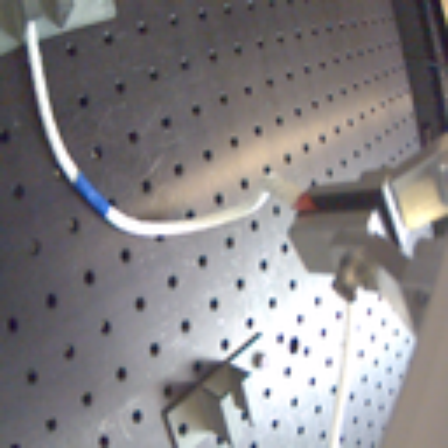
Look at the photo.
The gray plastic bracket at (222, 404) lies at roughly 22 cm from the camera.
